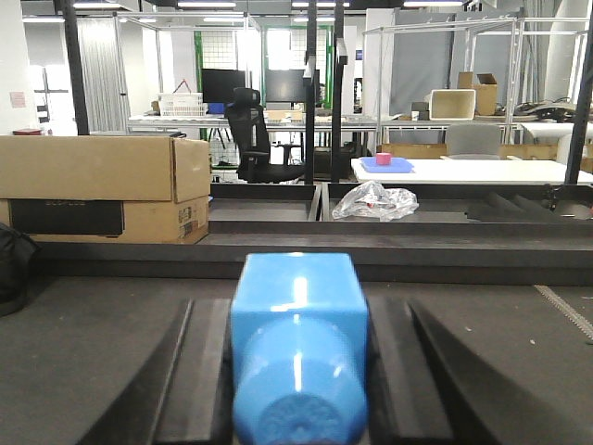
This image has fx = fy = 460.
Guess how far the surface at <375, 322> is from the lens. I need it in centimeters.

The camera is 9.4 centimeters from the surface at <375, 322>.

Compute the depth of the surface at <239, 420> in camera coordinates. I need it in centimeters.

Somewhere near 7.9 centimeters.

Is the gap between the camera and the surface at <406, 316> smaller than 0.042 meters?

No

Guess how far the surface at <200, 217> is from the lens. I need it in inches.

It's about 44.1 inches away.

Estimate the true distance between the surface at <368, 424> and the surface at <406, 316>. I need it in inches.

That's roughly 0.9 inches.

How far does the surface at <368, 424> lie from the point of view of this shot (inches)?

Its depth is about 3.4 inches.

